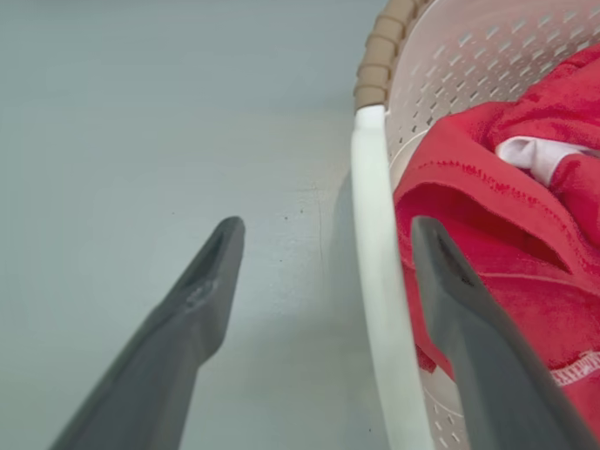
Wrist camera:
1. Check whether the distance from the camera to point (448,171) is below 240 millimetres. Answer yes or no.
Yes.
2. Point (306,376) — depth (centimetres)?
27.3 centimetres.
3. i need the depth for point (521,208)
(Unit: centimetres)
14.6 centimetres.
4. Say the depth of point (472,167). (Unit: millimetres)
151 millimetres.
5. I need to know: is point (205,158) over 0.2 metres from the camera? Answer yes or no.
Yes.
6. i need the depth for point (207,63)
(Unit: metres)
0.293 metres.
